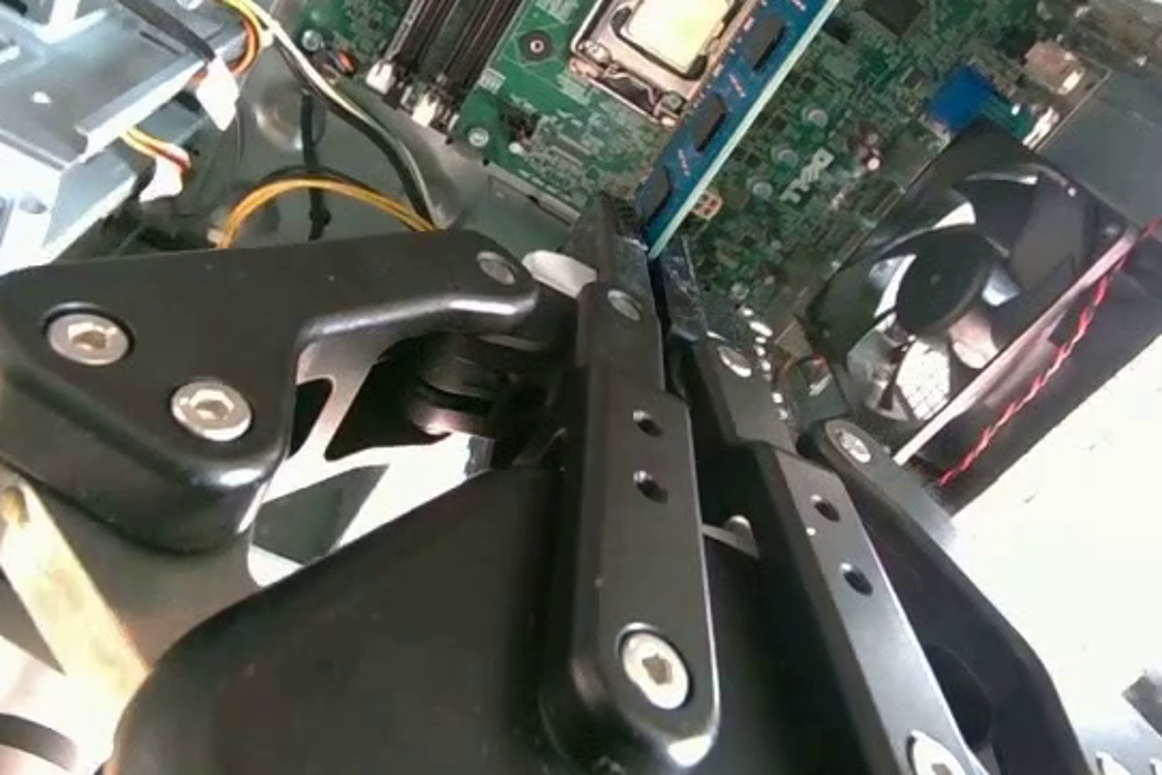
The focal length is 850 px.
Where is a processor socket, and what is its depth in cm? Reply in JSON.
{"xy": [677, 1], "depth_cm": 30.7}
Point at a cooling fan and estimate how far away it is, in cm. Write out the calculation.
Location: (938, 317)
Endpoints: (859, 412), (1067, 178)
Apparent size = sqrt((1067 - 859)**2 + (412 - 178)**2) = 313 px
True size ~ 9.1 cm
Distance from the camera = focal length * true size / apparent size = 850 * 9.1 / 313 = 24.7 cm
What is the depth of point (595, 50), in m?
0.32
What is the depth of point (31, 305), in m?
0.07
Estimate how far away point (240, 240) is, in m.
0.38
